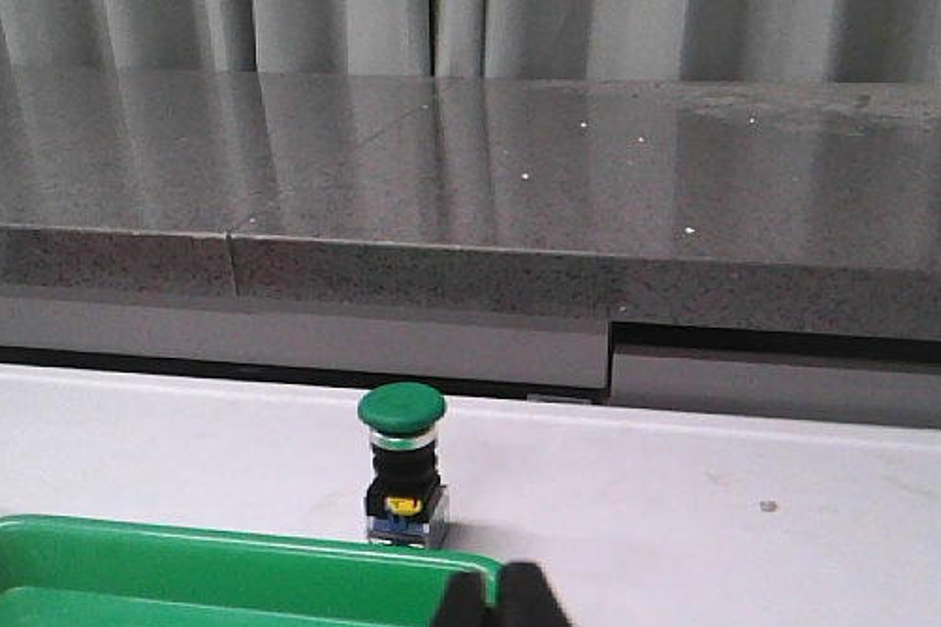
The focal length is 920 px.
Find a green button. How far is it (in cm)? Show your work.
Location: (401, 407)
Edges: (358, 409), (445, 409)
Size in pixels = 445 - 358 = 87 px
Actual size ≈ 3.7 cm
Distance = focal length × actual size / size in pixels = 920 × 3.7 / 87 = 39.1 cm
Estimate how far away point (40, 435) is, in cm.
53.3
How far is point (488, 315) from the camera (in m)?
0.55
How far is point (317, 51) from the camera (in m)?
1.03
